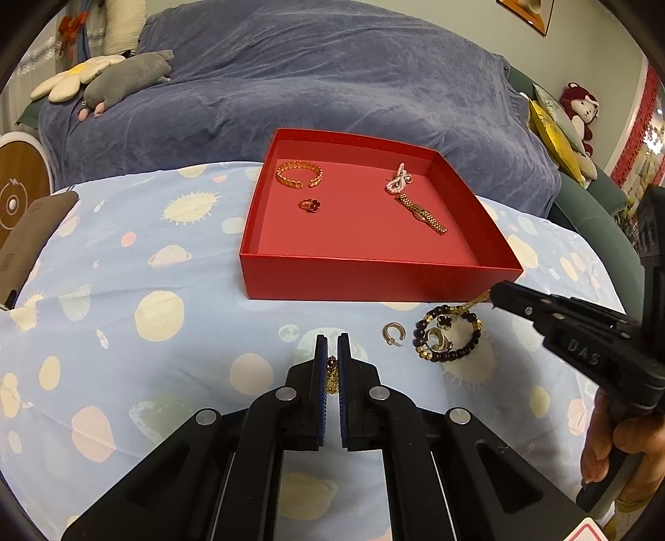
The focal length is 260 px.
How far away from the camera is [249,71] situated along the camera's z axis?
73.1 cm

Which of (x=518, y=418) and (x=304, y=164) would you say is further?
(x=304, y=164)

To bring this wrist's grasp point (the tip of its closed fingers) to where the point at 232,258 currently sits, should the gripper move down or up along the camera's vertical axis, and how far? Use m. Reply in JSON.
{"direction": "up", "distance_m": 0.053}

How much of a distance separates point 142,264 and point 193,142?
24.26 inches

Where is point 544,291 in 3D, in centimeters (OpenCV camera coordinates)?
(28.5, 1.7, 26.2)

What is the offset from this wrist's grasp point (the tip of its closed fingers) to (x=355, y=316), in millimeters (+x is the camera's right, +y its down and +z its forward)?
(17, -7, 67)

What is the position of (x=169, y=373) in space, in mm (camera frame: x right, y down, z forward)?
(-112, 64, 142)

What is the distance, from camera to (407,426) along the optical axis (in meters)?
0.06

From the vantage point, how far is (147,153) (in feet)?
1.89

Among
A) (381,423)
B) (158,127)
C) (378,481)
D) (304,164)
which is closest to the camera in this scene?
(381,423)

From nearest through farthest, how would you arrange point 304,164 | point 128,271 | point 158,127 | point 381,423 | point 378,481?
point 381,423 < point 378,481 < point 128,271 < point 304,164 < point 158,127

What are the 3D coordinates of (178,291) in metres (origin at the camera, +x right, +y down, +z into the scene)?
(-0.125, 0.010, 0.181)

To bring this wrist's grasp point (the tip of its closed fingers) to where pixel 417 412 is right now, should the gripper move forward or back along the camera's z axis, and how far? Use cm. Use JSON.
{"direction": "back", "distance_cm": 6.2}

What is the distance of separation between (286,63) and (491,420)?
1.17 metres

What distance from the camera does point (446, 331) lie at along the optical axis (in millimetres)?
202

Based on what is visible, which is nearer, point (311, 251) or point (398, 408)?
point (398, 408)

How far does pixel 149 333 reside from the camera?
0.15 meters

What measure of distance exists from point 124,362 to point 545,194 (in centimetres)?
135.1

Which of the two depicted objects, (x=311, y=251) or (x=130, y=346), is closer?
(x=130, y=346)

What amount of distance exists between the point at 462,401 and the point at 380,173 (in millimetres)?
307

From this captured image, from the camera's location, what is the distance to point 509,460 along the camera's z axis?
0.141ft

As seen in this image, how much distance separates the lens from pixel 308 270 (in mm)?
171

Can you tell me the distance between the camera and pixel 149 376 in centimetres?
13.6

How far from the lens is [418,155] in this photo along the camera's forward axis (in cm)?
33.9

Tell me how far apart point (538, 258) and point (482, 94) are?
3.715ft

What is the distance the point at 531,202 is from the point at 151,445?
1.27 metres

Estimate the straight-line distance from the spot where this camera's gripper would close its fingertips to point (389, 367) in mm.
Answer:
67
